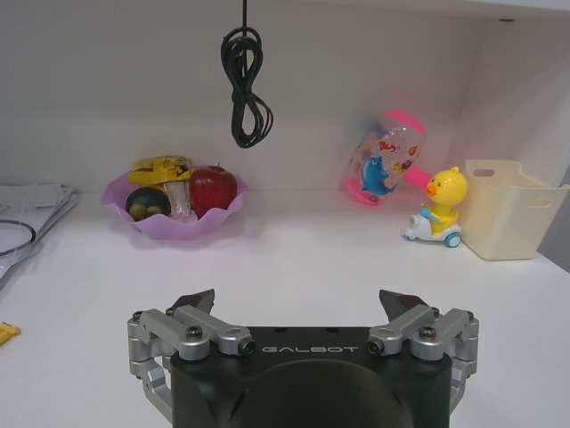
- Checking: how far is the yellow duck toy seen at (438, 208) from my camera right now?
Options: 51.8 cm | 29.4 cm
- 51.8 cm
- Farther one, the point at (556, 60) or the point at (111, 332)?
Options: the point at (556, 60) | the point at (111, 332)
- the point at (556, 60)
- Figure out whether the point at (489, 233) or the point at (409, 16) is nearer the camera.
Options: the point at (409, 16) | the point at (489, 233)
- the point at (489, 233)
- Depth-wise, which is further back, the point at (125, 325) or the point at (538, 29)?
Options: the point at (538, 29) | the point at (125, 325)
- the point at (538, 29)
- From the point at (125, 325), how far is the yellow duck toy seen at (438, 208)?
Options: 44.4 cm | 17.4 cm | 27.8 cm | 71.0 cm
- 44.4 cm
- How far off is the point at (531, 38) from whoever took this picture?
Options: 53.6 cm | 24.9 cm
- 53.6 cm
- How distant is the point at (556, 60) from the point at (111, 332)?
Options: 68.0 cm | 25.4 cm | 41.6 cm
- 68.0 cm
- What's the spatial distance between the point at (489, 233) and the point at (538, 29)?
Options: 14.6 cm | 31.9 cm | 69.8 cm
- 31.9 cm
